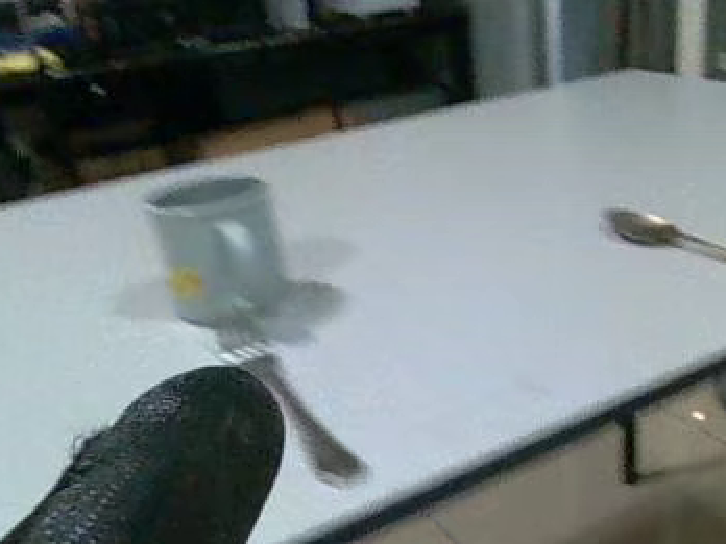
> Determine whether the point at (351, 328) is positioned at a distance of less than 20 centimetres from the camera. Answer in JSON.
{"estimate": false}
> Please report the distance between the lens and the point at (691, 246). (in centimetres) Answer in JSON.
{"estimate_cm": 56.8}
> Give the pixel coordinates of a spoon. Answer in JSON.
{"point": [716, 249]}
